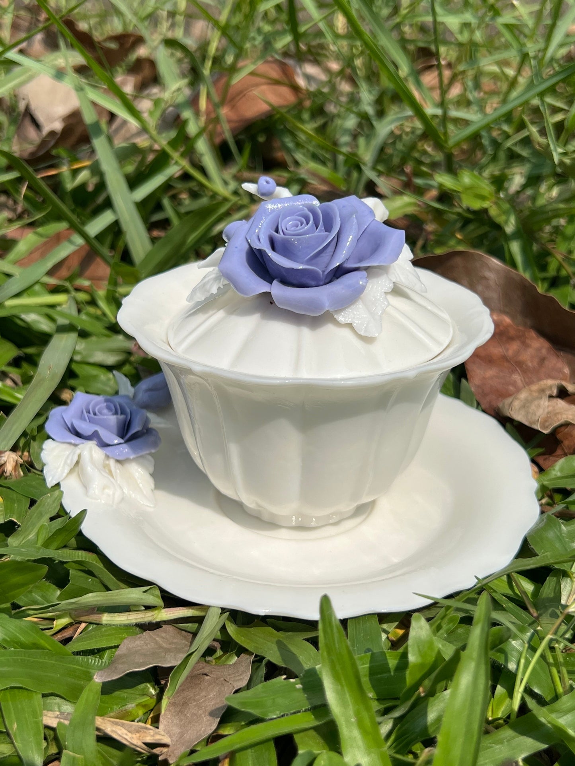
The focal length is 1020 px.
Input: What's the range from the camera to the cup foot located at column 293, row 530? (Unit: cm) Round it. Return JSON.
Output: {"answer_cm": 31}
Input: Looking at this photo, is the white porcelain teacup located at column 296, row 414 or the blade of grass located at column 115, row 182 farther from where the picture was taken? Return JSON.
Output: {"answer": "blade of grass"}
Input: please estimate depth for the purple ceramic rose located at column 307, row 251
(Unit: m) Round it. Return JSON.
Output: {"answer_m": 0.26}
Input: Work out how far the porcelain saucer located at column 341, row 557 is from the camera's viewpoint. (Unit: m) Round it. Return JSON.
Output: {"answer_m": 0.30}
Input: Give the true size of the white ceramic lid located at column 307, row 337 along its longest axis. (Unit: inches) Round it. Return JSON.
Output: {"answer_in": 3}
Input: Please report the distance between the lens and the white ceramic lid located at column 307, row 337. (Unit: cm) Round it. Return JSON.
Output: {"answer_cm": 27}
